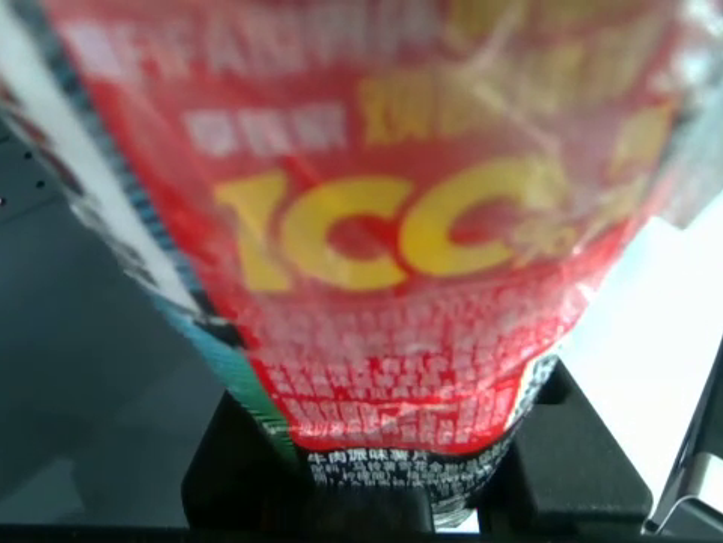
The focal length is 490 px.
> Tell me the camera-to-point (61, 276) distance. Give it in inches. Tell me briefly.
I'd say 11.7 inches.
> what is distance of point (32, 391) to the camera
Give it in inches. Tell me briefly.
Looks like 10.0 inches.
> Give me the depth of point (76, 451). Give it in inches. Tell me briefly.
9.5 inches, roughly.
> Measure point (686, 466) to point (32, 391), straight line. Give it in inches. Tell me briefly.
They're about 17.9 inches apart.
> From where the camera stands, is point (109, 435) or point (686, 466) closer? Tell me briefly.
It's point (109, 435).
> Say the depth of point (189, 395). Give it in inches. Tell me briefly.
Its depth is about 10.7 inches.
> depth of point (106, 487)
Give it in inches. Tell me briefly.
9.2 inches from the camera.
